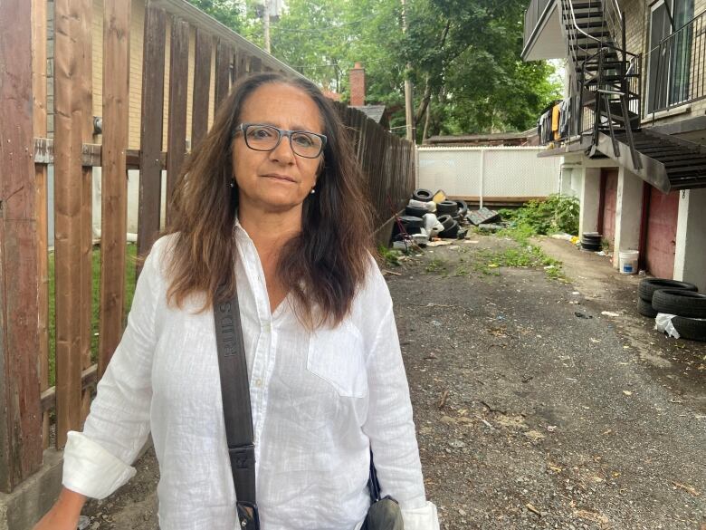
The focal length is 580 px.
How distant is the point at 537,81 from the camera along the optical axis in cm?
3359

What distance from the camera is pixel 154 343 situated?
1398mm

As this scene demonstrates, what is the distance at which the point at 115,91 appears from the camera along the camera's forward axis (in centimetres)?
277

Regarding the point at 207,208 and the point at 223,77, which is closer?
the point at 207,208

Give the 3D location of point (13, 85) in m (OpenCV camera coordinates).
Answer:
(-1.28, -0.68, 2.20)

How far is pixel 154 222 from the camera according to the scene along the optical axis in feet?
10.6

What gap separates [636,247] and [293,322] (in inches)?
436

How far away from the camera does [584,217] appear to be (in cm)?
1476

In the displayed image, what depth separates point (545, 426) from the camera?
414 centimetres

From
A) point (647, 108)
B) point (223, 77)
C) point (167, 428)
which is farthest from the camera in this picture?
point (647, 108)

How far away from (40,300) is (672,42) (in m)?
10.9

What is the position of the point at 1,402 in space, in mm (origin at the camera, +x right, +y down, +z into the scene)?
(-1399, 547, 2314)

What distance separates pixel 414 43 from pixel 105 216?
79.4ft

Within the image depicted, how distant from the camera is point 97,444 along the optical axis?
4.54 feet

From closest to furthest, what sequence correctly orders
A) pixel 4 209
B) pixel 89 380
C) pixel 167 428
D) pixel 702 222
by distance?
pixel 167 428 → pixel 4 209 → pixel 89 380 → pixel 702 222

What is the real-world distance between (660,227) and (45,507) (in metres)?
10.2

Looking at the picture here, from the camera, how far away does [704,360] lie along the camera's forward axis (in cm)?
569

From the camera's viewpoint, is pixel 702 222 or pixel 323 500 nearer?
pixel 323 500

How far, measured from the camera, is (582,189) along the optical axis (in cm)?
1530

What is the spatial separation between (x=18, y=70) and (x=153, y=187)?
1.07 metres

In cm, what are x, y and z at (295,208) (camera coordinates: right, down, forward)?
(-15, -15, 151)

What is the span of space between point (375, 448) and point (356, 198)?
0.67m

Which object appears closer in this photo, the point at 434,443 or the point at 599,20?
the point at 434,443
